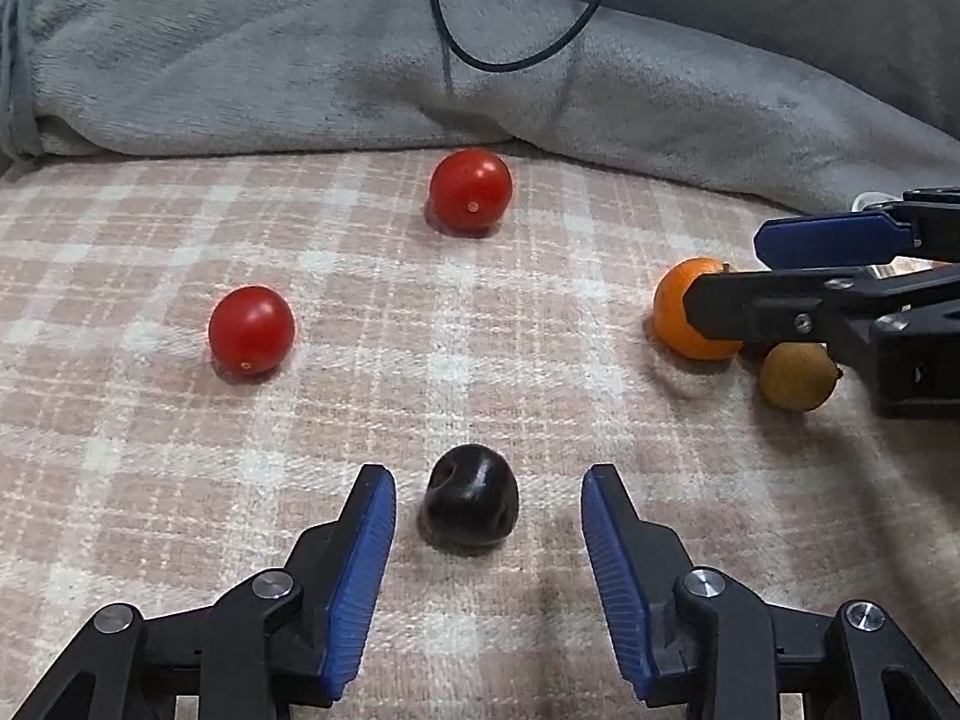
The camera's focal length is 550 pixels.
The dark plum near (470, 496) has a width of 2.3 centimeters.
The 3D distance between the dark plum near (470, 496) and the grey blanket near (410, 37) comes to 19.0 centimeters.
